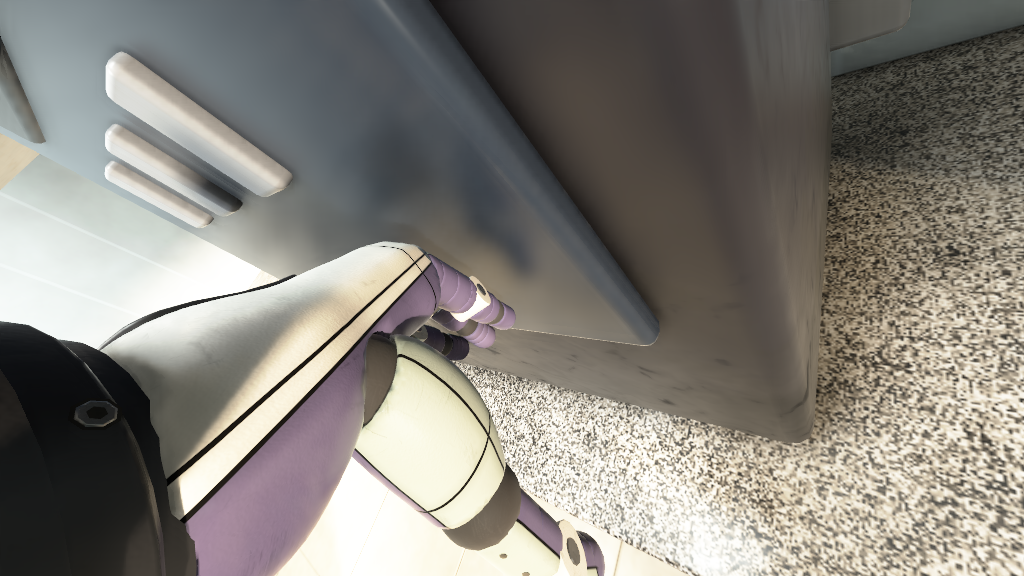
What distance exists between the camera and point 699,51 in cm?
9.1

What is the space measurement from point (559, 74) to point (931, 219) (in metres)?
0.540

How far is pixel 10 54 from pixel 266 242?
169mm

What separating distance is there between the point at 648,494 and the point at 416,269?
0.443 meters

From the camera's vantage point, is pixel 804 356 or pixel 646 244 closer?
pixel 646 244

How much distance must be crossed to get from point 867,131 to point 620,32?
62.5 cm

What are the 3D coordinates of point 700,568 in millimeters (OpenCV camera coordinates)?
(189, 281, 372)

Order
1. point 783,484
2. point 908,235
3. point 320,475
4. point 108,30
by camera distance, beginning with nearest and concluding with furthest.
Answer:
1. point 320,475
2. point 108,30
3. point 783,484
4. point 908,235

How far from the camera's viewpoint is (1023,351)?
321mm

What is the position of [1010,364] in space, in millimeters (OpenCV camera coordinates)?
(433, 66, 322)

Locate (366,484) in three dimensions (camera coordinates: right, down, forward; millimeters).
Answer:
(-792, 1070, 2018)

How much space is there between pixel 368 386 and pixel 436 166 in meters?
0.086

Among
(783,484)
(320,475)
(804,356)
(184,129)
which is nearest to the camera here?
(320,475)

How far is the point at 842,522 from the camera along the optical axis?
33.2 cm

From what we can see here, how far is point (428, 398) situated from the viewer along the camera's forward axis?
0.079 meters

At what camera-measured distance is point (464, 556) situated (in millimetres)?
1483

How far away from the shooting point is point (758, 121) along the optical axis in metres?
0.115

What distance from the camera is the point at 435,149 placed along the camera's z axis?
0.409 ft

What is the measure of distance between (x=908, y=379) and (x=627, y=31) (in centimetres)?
46.5

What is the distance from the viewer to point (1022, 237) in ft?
1.174

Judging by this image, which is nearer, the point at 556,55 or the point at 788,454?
the point at 556,55

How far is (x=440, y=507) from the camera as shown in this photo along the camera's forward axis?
0.084m

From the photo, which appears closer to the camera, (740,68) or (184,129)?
(740,68)
